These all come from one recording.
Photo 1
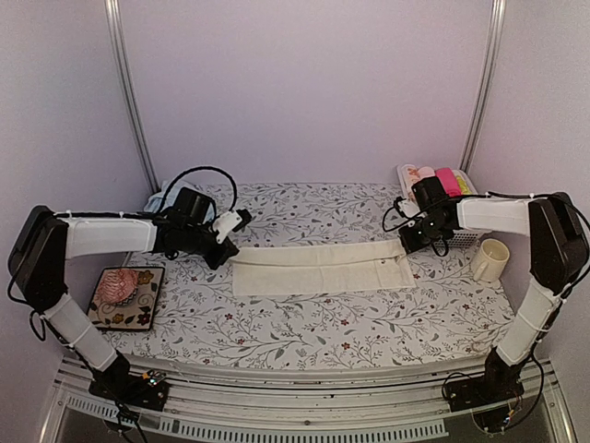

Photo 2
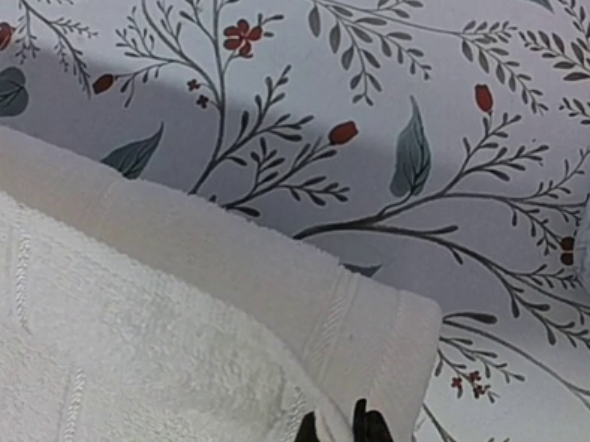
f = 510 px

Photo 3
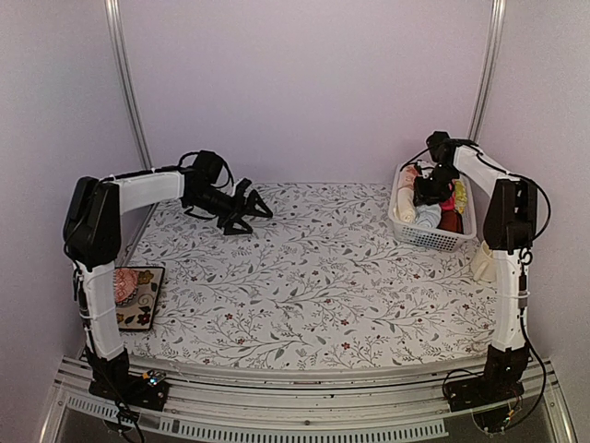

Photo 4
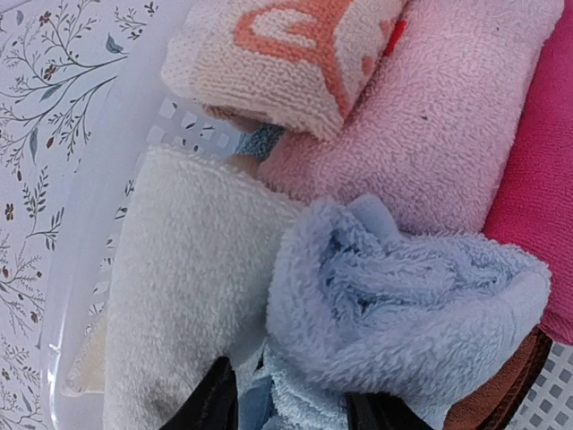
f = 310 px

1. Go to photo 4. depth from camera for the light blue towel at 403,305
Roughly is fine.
7 centimeters
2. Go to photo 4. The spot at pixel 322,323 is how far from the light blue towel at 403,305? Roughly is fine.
2 centimeters
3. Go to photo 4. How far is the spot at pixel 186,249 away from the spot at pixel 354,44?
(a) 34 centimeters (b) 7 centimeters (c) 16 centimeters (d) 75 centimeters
(b)
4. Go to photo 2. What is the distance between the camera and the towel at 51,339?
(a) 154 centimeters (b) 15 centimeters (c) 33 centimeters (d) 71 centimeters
(b)
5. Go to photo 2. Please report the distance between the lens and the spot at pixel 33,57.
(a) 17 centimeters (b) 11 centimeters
(a)
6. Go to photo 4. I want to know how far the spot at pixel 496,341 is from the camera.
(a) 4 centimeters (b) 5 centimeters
(b)
